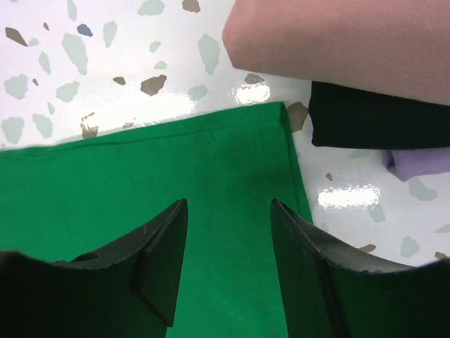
the green cloth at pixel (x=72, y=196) side-to-side offset from the jaws (inches; positive means right):
-4.7
remaining fingertip advance to the green cloth (inches):
1.6
